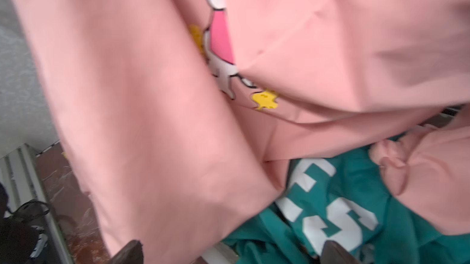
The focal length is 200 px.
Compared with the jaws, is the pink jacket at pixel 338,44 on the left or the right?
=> right
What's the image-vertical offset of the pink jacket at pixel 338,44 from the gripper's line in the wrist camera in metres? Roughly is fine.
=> 0.08 up
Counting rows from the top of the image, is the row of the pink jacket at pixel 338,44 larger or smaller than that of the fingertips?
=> Smaller
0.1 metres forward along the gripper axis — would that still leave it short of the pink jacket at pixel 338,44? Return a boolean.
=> False
